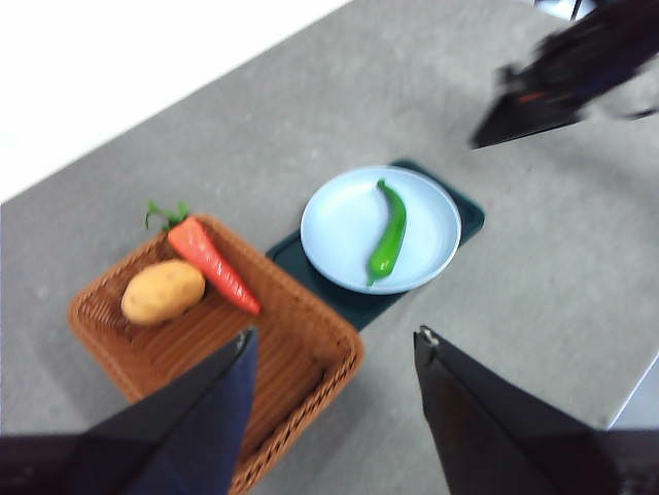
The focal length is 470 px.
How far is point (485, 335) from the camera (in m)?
0.52
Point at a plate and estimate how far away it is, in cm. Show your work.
Position in the image: (346, 213)
Edge pixels: (301, 229), (460, 229)
Apparent size = 460 - 301 = 159 px
True size ≈ 20.5 cm
Distance from the camera = focal length · true size / apparent size = 470 · 20.5 / 159 = 60.6 cm
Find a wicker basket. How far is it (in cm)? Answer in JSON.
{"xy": [301, 392], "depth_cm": 9.2}
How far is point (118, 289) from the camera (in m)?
0.55
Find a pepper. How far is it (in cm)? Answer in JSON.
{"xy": [383, 258], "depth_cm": 57.2}
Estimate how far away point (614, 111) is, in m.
0.72
